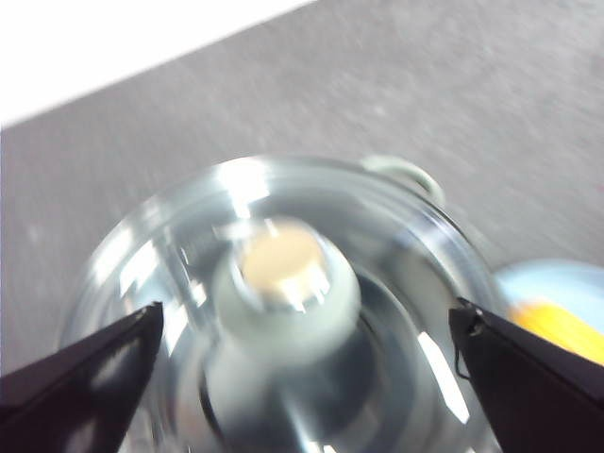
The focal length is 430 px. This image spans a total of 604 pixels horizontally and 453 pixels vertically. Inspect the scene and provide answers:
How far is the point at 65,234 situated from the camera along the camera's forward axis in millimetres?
451

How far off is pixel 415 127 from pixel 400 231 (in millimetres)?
272

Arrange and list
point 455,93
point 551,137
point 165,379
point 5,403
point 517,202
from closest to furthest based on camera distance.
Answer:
point 5,403 < point 165,379 < point 517,202 < point 551,137 < point 455,93

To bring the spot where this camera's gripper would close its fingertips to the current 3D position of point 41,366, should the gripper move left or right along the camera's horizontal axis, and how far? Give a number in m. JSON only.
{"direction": "left", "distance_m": 0.056}

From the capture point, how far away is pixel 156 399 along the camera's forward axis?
27.2cm

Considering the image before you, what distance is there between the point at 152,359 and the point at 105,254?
6.78 inches

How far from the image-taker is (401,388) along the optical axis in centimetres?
30.0

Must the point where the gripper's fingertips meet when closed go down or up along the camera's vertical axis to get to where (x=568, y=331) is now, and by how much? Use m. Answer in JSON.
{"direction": "down", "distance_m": 0.056}

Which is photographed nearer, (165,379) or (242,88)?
(165,379)

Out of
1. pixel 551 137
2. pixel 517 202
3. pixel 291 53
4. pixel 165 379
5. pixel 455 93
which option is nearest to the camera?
pixel 165 379

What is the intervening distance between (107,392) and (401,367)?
245 mm

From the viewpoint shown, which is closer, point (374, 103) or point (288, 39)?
point (374, 103)

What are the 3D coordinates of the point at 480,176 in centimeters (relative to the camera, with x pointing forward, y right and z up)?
(47.6, 19.0, 5.7)

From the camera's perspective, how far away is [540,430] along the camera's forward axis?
0.092 m

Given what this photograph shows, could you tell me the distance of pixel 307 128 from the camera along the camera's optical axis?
1.741ft

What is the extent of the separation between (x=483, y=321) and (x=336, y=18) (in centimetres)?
67.2

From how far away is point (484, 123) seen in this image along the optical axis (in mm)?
525

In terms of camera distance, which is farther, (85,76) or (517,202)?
(85,76)

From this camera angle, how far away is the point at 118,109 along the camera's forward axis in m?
0.570

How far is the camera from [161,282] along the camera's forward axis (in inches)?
10.86

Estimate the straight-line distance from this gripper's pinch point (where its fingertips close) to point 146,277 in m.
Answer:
0.172

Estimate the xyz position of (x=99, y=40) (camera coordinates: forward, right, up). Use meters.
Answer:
(0.566, -0.275, 0.246)

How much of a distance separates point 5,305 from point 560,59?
0.726m

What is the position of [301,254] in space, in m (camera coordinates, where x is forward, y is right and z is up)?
(0.198, -0.003, -0.013)

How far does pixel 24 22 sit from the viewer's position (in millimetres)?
494

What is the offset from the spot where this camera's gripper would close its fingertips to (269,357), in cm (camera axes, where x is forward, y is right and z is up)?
(7.6, -1.9, -3.6)

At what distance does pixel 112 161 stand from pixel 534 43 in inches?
23.47
